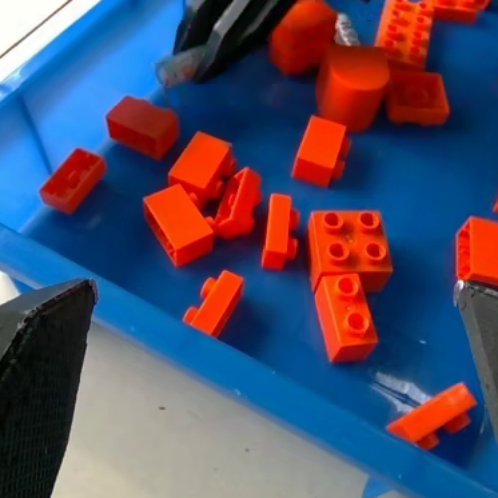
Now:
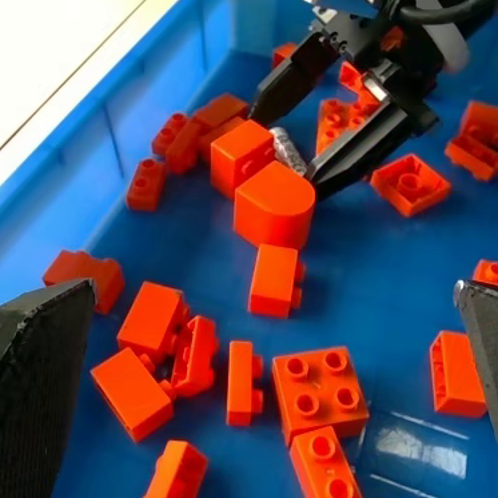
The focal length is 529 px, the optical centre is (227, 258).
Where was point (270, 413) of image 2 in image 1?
[301, 262]
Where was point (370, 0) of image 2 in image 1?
out of view
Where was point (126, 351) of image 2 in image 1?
[176, 187]
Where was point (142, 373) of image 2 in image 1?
[189, 206]
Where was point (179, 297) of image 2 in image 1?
[228, 149]
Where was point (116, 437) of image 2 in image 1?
[161, 260]
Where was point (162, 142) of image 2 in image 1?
hidden
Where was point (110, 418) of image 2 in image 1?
[156, 245]
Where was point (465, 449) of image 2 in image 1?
hidden
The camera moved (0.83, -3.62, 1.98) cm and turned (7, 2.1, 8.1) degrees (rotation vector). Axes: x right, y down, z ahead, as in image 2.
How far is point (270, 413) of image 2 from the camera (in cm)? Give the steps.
In image 1: (301, 262)
Lens distortion: small
Corrected for the turn = (301, 262) rotated by (-7, -2.1, -8.1) degrees = (286, 317)
Parallax in y = 317 - 413 = -96 px
Pixels from centre = 317 - 258 = 59 px
Depth = (focal length × move down - pixels from centre × move ahead) / parallax = (529 × (-3.62) - 59 × 1.98) / (-96) = (-1914.98 - 116.82) / (-96) = -2031.8 / (-96) = 21.2 cm
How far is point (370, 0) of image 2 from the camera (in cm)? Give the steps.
In image 1: out of view, so can't triangulate
Depth by eye ≈ 20.1 cm
